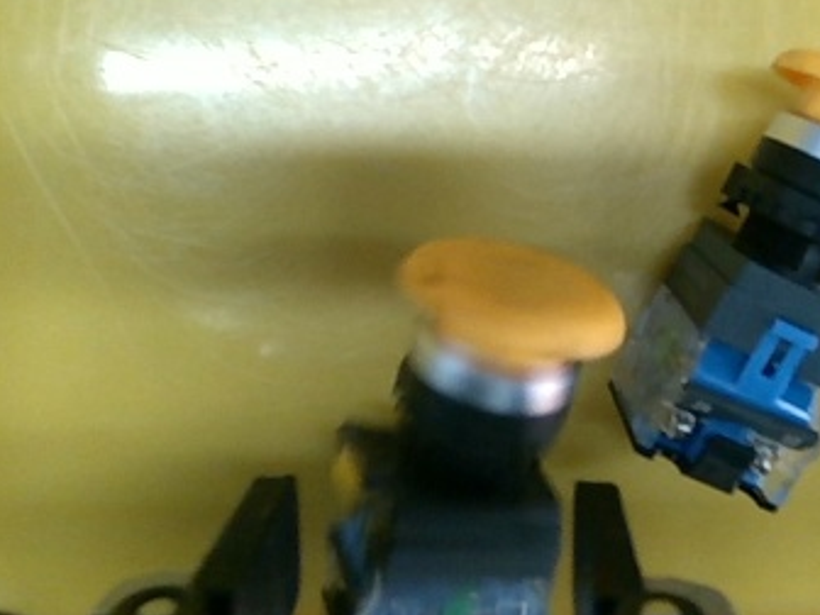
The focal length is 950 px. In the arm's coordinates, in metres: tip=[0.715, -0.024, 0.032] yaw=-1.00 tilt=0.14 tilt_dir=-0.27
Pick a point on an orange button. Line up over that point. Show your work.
Orange button: pixel (460, 460)
Spot straight below the gripper: (439, 535)
Error right in the image ≈ 0.002 m
Error up in the image ≈ 0.016 m
Image right, in the arm's axes = (cos(yaw), sin(yaw)) = (cos(-1.00), sin(-1.00)) = (0.540, -0.841)
Image up, in the arm's axes = (-sin(yaw), cos(yaw)) = (0.841, 0.540)
Move = error right × image right + error up × image up = 0.002 × (0.540, -0.841) + 0.016 × (0.841, 0.540) = (0.015, 0.007) m
Goal = tip + move = (0.715, -0.024) + (0.015, 0.007) = (0.730, -0.017) m
Distance to move = √(0.015² + 0.007²) = 0.017 m
Lined up to begin with (within 0.02 m)? 0.017 < 0.02, so yes
